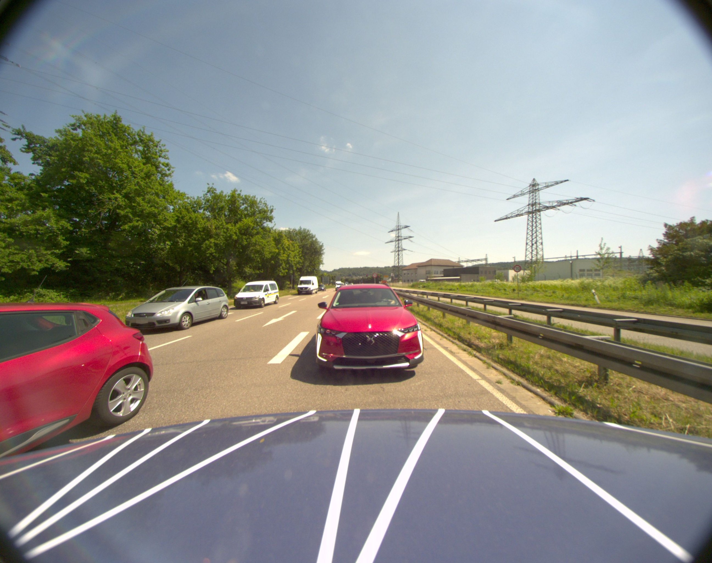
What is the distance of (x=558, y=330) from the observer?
7.68 metres

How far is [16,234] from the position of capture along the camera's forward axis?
14766mm

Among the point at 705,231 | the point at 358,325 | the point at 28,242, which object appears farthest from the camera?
the point at 705,231

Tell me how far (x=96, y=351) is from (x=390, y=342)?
349 cm

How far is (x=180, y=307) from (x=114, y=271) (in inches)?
650

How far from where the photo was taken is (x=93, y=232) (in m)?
19.2

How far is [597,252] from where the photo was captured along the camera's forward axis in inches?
1046

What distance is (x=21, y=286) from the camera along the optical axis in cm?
1654

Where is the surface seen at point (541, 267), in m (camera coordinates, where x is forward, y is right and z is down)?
(38.58, 28.44, -2.60)

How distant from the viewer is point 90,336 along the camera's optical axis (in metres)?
2.74

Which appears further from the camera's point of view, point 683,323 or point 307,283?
point 307,283

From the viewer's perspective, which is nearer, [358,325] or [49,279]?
[358,325]

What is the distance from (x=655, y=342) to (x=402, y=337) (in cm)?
545

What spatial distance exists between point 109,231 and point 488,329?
27.0 metres

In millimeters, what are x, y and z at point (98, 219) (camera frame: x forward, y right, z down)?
(18142, -18768, -4693)

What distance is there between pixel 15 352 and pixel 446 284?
171 feet

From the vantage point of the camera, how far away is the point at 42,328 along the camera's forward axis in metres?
2.38

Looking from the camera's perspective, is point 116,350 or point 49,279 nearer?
point 116,350

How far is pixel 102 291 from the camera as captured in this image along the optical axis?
62.1 feet

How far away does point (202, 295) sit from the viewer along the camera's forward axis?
1068cm

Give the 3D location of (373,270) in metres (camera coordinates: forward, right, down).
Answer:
(39.53, 2.49, -2.19)

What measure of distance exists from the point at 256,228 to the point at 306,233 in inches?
1120

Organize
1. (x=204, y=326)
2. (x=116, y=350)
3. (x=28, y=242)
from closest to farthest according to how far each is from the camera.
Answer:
(x=116, y=350) < (x=204, y=326) < (x=28, y=242)
